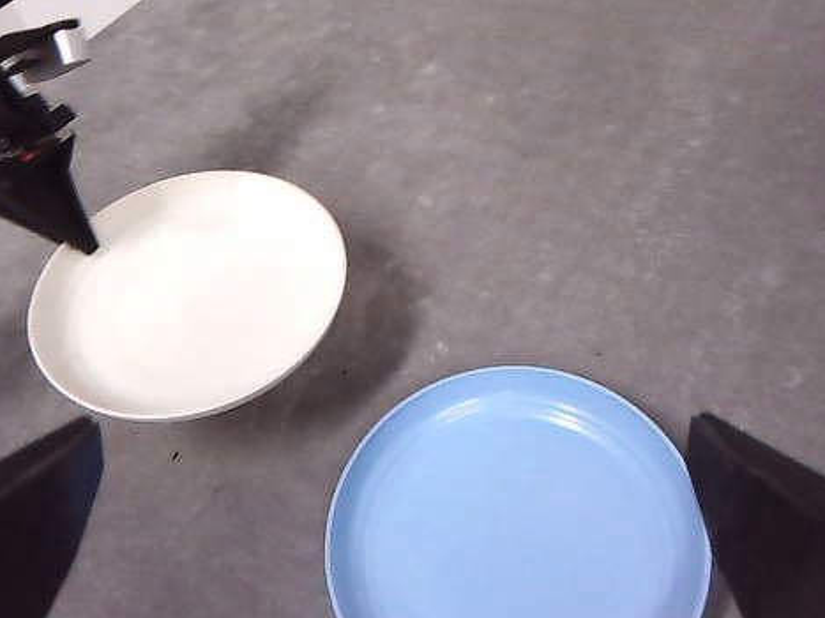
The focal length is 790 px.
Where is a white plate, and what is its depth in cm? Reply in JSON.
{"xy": [209, 292], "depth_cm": 50.1}
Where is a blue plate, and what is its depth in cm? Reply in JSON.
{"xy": [514, 534], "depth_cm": 43.7}
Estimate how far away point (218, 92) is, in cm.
79.1
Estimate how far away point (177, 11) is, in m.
0.92
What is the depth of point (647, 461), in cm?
44.1
